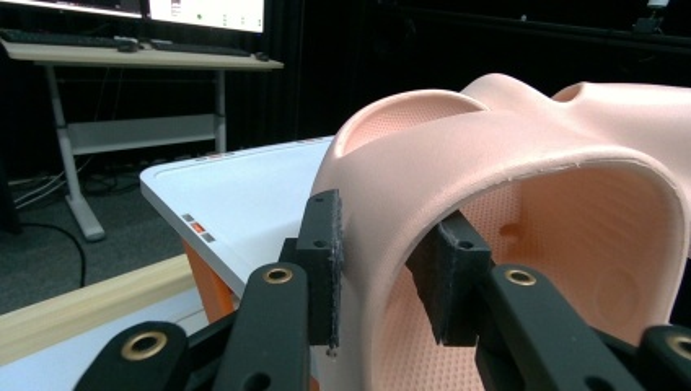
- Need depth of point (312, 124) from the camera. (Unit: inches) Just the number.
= 66
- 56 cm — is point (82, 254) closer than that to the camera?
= no
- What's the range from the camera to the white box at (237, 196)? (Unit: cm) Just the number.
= 25
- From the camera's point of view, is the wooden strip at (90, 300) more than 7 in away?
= yes
